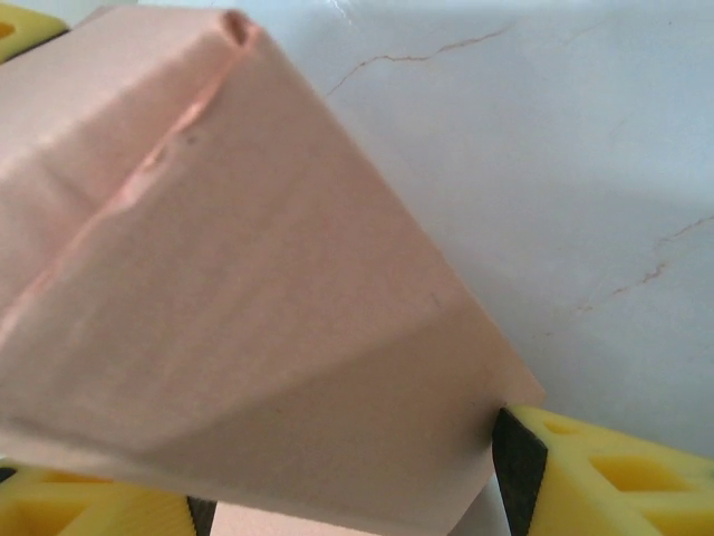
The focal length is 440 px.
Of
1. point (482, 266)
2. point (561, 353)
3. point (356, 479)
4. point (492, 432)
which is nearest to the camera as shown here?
point (356, 479)

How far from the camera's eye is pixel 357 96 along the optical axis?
0.206m

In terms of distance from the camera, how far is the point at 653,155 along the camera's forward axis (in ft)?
0.399

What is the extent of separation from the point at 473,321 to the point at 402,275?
0.023 meters

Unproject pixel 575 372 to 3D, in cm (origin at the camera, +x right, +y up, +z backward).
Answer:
(6.0, -2.8, -11.8)

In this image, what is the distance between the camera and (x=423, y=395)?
7.9cm

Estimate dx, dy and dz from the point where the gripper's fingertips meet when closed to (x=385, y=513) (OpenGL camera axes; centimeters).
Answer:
(0.5, -1.4, 0.8)

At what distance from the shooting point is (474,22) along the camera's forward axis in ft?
0.575

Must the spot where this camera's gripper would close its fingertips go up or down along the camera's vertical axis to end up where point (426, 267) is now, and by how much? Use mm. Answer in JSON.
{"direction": "up", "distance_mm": 34}

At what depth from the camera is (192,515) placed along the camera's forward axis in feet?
0.258

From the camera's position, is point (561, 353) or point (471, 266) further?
point (471, 266)

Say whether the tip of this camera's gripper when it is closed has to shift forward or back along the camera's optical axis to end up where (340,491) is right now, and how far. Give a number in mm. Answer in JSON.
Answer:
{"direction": "back", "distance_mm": 19}

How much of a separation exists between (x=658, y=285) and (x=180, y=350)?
0.383ft

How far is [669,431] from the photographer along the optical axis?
10.3 cm

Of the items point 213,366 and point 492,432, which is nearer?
point 213,366

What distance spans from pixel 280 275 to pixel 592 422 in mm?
100

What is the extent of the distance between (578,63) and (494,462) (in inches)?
5.01

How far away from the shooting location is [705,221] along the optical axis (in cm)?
11.0

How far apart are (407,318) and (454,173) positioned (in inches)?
4.08

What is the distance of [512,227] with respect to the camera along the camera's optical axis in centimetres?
14.1

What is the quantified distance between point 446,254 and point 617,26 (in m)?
0.090

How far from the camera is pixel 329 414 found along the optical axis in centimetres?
6.7

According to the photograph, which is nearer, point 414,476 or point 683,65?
point 414,476

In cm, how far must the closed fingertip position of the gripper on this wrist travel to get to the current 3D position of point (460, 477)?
2.7

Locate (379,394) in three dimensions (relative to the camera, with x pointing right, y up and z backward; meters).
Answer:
(0.004, -0.021, -0.072)

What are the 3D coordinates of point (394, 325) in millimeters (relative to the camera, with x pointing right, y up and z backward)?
(6, -9, -69)

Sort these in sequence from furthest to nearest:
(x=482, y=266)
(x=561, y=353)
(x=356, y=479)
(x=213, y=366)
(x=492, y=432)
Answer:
(x=482, y=266)
(x=561, y=353)
(x=492, y=432)
(x=356, y=479)
(x=213, y=366)
